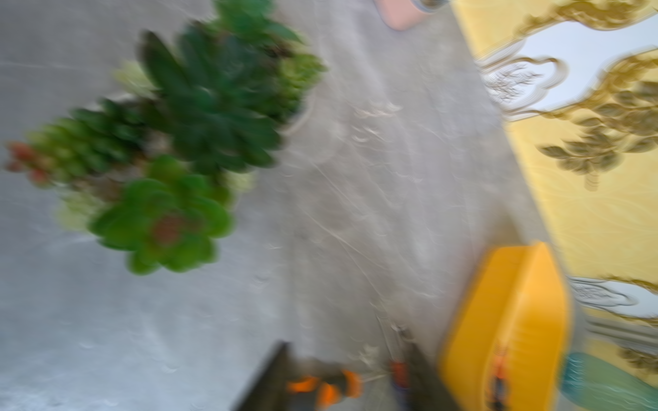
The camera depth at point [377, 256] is 27.7 centimeters.
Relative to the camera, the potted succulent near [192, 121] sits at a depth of 13.1 centimeters.
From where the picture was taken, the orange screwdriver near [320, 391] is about 20.8 centimeters away.
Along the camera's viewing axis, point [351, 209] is 26.5 centimeters out.
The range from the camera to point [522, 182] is 47.6 centimeters.
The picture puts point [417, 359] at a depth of 8.0 centimeters.
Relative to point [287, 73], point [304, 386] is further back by 3.3 centimeters.
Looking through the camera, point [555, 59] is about 38.4 centimeters away.
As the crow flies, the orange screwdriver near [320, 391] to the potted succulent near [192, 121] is 20.0 centimeters.
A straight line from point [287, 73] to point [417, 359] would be 16.3 centimeters long.
